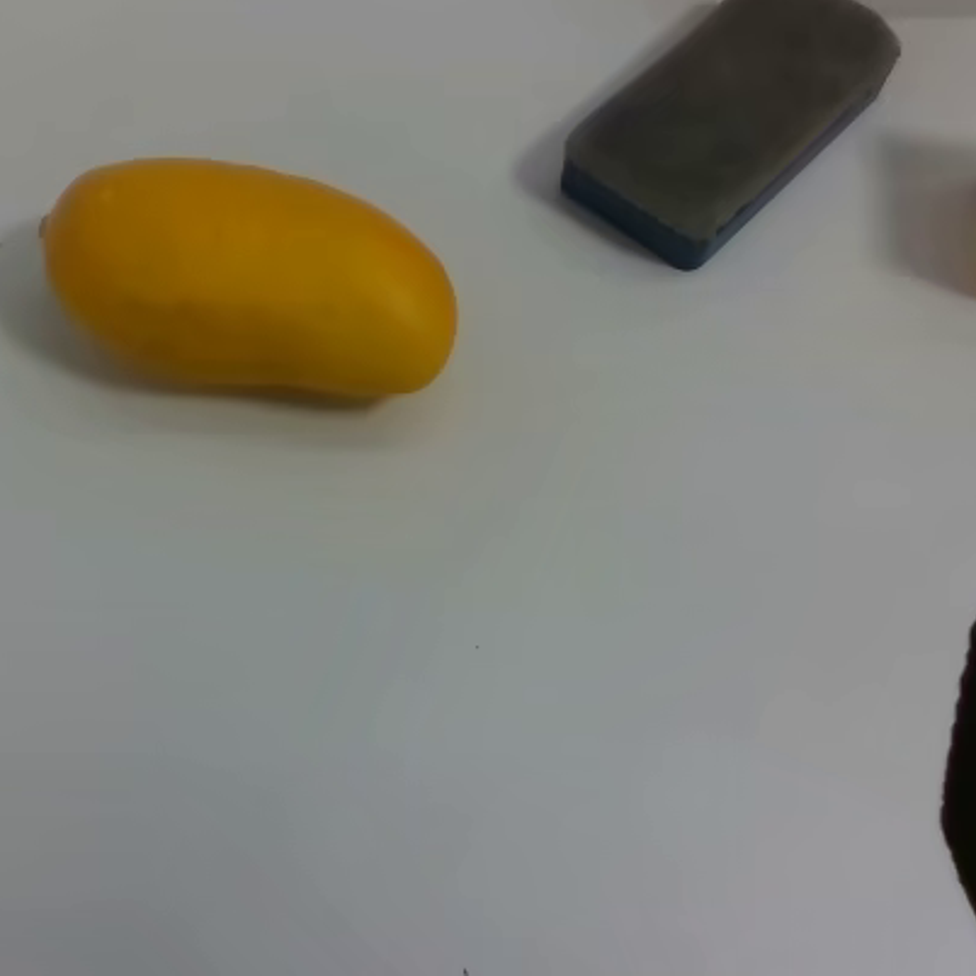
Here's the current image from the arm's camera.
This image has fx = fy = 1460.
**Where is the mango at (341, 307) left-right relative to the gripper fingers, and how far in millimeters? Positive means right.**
6

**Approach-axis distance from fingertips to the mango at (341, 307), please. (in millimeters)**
142

